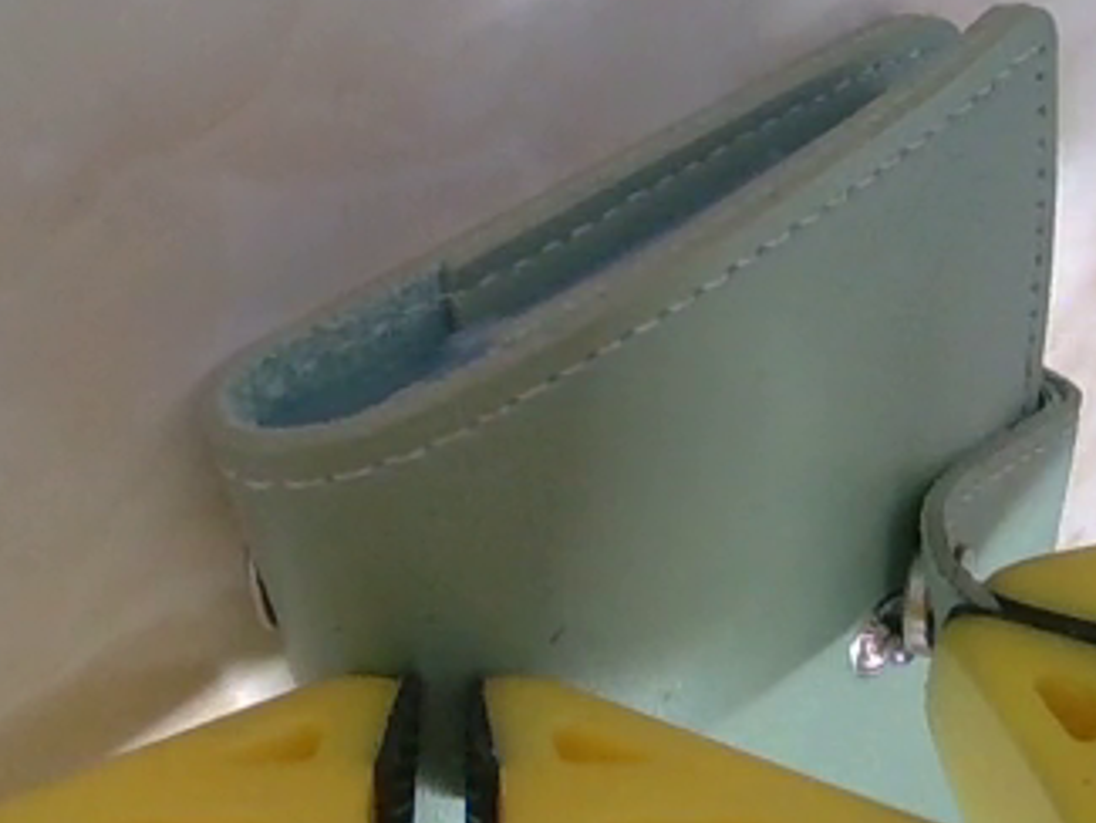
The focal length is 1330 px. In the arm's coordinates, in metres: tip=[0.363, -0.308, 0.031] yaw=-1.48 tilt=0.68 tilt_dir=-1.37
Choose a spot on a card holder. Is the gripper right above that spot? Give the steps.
Card holder: at (723, 413)
Where the gripper would land: (441, 738)
Error right in the picture ≈ 0.020 m
Error up in the picture ≈ 0.022 m
Picture right, in the arm's axes = (cos(yaw), sin(yaw)) = (cos(-1.48), sin(-1.48)) = (0.091, -0.996)
Picture up, in the arm's axes = (-sin(yaw), cos(yaw)) = (0.996, 0.091)
Move = error right × picture right + error up × picture up = 0.020 × (0.091, -0.996) + 0.022 × (0.996, 0.091) = (0.024, -0.018) m
Target = tip + move = (0.363, -0.308) + (0.024, -0.018) = (0.387, -0.326) m
Distance to move = √(0.024² + (-0.018)²) = 0.030 m
Lined up (within 0.02 m)? 0.030 ≥ 0.02, so no
